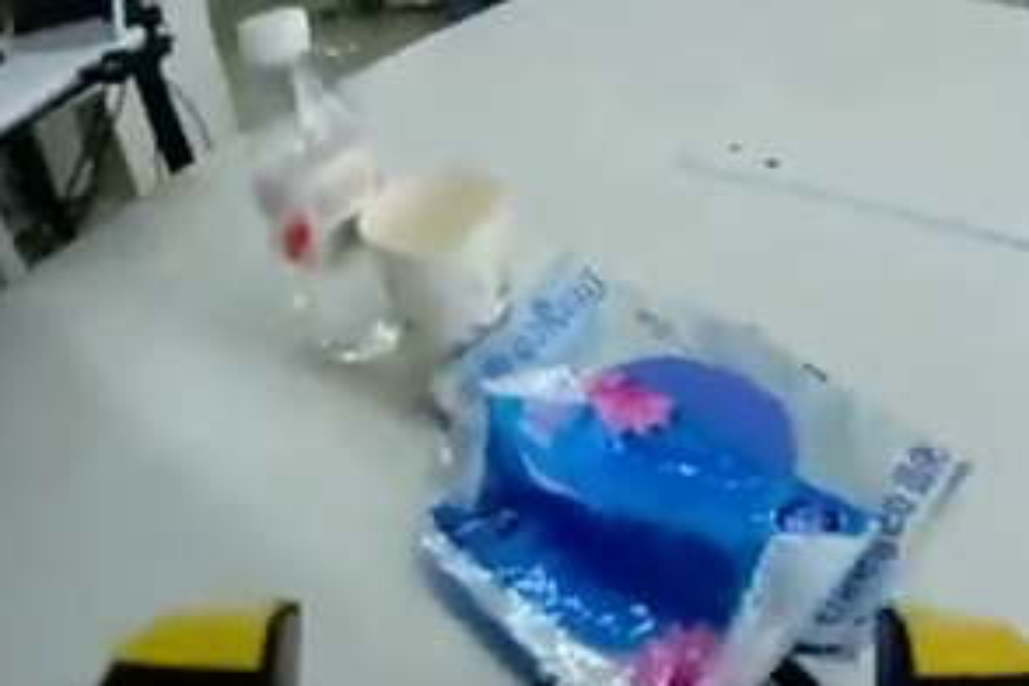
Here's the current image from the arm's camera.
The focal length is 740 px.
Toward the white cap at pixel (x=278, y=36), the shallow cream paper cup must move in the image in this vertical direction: up.
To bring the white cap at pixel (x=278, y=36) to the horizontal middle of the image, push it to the right.
